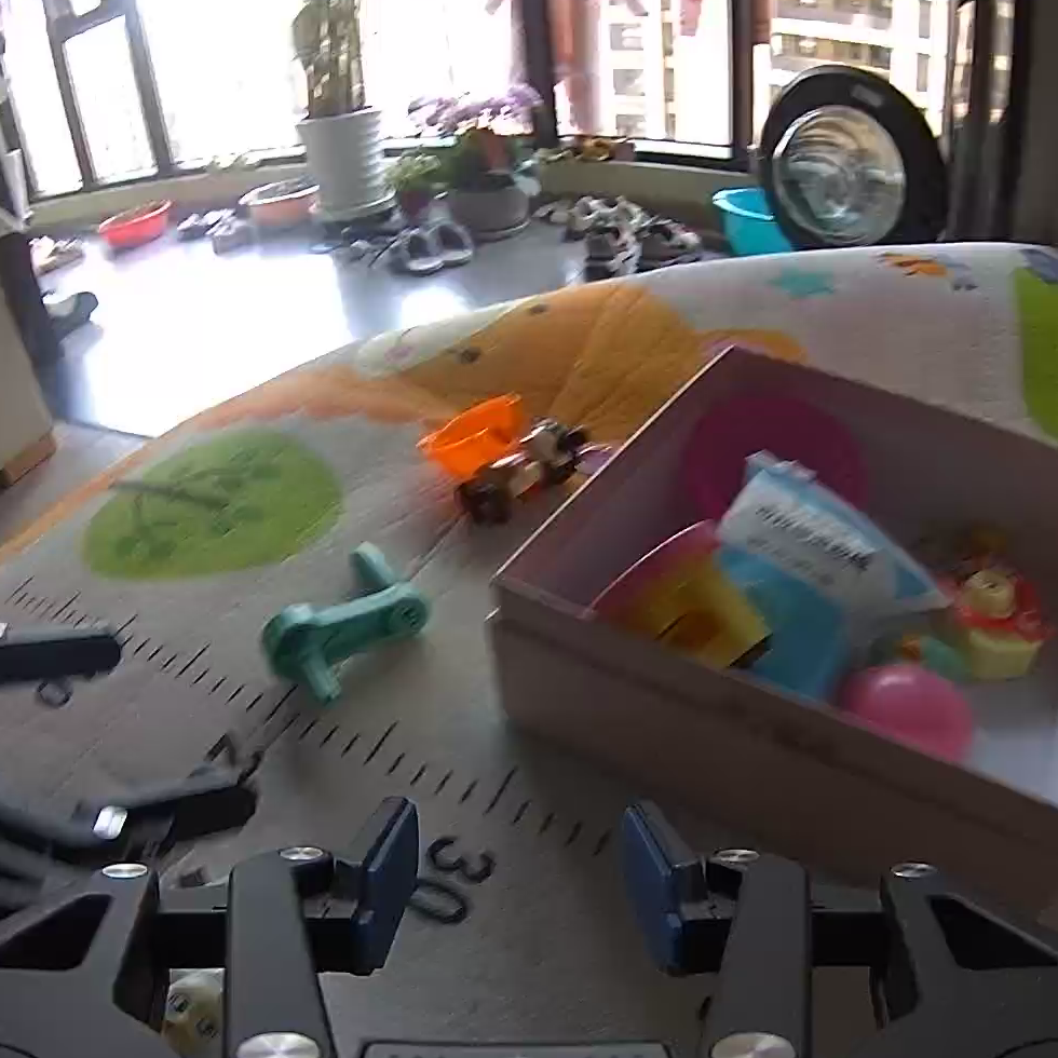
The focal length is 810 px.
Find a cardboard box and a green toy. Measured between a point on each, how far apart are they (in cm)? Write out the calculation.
Cardboard box: at (777, 767), depth ≈ 22.3 cm
Green toy: at (303, 640), depth ≈ 30.3 cm
Difference across the image ≈ 16.2 cm
Depth difference = 30.3 - 22.3 = 8.0 cm
Total distance = √(difference across the image² + depth difference²) = √(16.2² + 8.0²) = 18.1 cm
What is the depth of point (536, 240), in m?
2.270
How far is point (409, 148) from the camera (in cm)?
238.2
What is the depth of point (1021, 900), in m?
0.193
